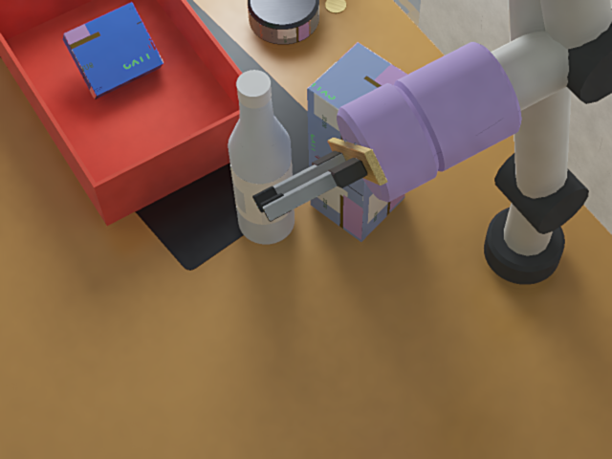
The distance from the camera to the box at x=113, y=51 exceeds that to the bottle at x=258, y=159 by 20.8 cm.
Of the coin at x=336, y=6 and pixel x=561, y=393, the lower depth value goes to pixel x=561, y=393.
Comparing pixel x=105, y=104 and pixel x=364, y=63, the more distant object is pixel x=105, y=104.
The camera sees pixel x=535, y=251 at a depth of 108.7 cm.
The estimated depth of pixel x=311, y=27 from the camera is 127.7 cm.
